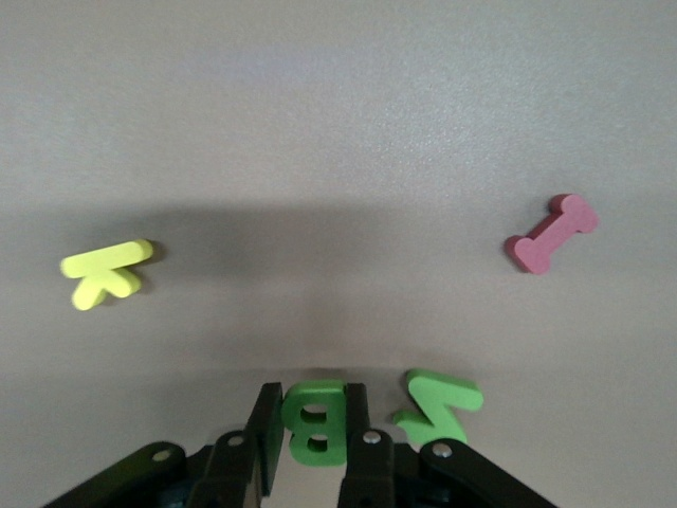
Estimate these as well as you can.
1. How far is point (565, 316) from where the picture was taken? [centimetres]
Around 16.8 cm
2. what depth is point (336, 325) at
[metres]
Around 0.169 m
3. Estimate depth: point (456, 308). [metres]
Around 0.168 m
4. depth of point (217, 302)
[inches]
Around 6.6 in
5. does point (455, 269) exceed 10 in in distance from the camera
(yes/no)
No
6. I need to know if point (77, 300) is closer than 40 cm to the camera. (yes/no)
Yes
